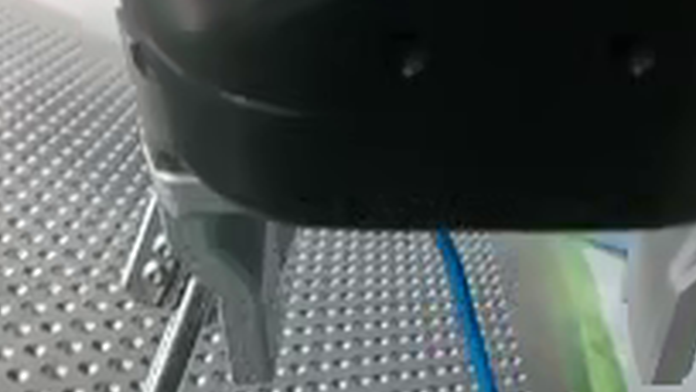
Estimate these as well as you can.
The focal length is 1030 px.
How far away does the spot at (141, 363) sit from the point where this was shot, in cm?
Somewhere near 41.2 centimetres.
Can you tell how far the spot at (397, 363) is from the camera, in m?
0.499 metres.
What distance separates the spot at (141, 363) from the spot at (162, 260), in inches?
Around 7.6 inches, point to point.
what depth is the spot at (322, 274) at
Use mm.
Its depth is about 567 millimetres.
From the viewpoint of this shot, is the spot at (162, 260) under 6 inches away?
no
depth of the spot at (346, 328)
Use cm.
Looks like 51.5 centimetres.
